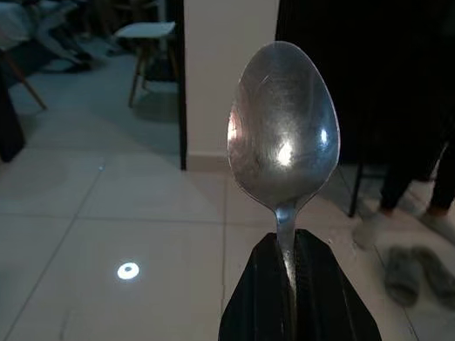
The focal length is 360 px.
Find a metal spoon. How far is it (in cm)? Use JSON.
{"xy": [285, 122], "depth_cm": 11.6}
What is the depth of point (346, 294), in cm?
7.7
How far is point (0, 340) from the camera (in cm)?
85.5
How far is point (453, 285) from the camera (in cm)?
113.0
